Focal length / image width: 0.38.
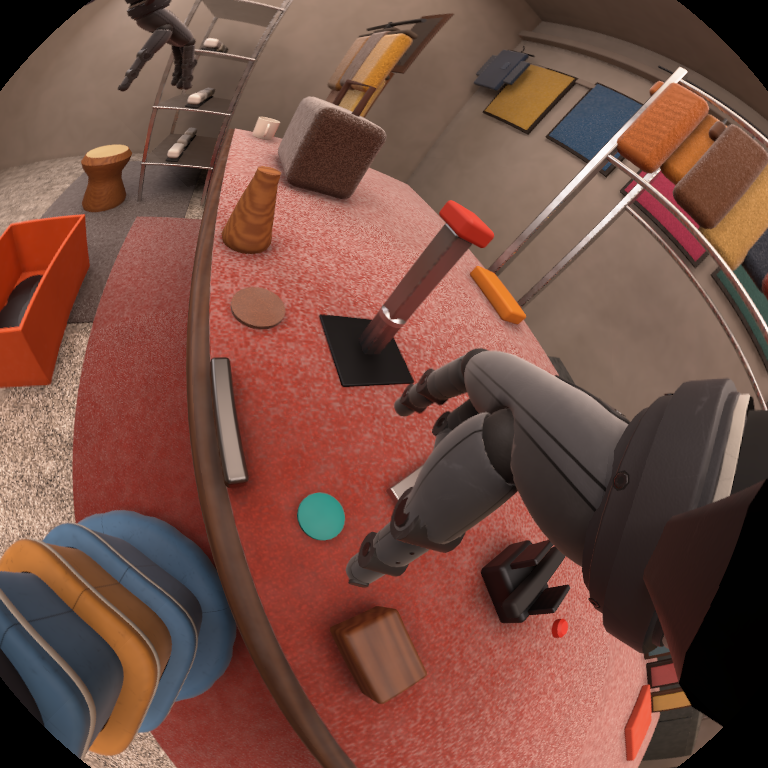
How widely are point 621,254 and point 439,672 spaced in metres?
2.445

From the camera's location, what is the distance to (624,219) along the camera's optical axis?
1384 millimetres

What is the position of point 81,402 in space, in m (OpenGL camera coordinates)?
(-1.092, -0.067, -0.641)

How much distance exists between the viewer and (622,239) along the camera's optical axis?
1.437 meters

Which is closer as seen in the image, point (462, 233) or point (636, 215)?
point (462, 233)

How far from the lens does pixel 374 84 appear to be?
94.9 centimetres

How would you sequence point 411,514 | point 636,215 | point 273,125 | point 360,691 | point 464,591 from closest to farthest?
point 411,514, point 360,691, point 464,591, point 273,125, point 636,215

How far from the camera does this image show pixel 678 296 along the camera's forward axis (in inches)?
46.07

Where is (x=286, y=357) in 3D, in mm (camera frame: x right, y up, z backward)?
(-124, 34, -357)

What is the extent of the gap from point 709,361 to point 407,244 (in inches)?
81.72

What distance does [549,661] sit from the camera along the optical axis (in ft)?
0.876

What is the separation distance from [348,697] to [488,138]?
3.704 meters

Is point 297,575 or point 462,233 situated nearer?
point 297,575

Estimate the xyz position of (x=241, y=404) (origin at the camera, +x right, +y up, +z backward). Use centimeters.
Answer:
(-15.5, -2.2, -29.1)

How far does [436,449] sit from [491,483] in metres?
0.023

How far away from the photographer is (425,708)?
0.175 metres

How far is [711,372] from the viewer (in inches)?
39.96

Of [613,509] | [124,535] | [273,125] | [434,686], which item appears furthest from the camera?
[273,125]

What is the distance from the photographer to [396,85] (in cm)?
193.7

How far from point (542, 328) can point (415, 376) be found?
2.074m

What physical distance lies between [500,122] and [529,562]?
3585mm

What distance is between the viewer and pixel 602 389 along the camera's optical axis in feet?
5.606

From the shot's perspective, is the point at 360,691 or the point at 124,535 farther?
the point at 124,535
